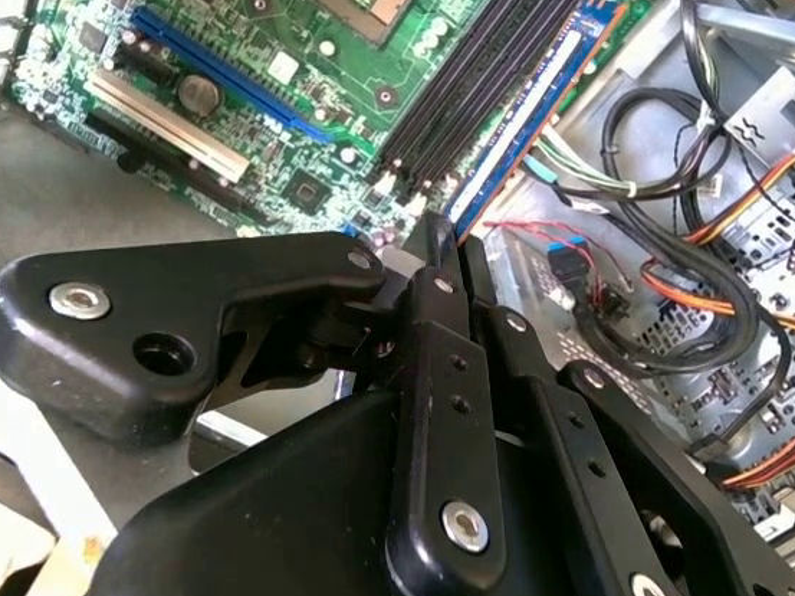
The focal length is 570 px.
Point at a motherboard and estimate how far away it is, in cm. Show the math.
Location: (301, 78)
Edge pixels: (12, 84), (584, 84)
Apparent size = 584 - 12 = 572 px
Physical size ≈ 30.4 cm
Depth = focal length × physical size / apparent size = 570 × 30.4 / 572 = 30.3 cm
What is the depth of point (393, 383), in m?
0.095
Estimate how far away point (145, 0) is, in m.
0.280
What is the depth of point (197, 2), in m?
0.280
